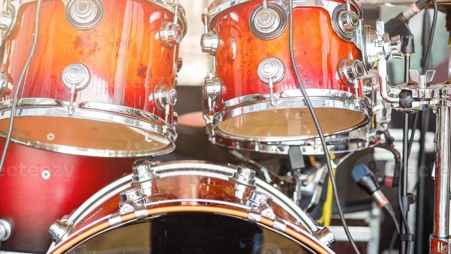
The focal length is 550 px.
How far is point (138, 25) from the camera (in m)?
0.94
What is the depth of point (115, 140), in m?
1.13
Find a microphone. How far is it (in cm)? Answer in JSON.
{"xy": [371, 186], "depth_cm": 108.6}
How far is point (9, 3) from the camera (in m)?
0.96
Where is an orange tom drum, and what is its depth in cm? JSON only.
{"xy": [90, 68], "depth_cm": 90.6}
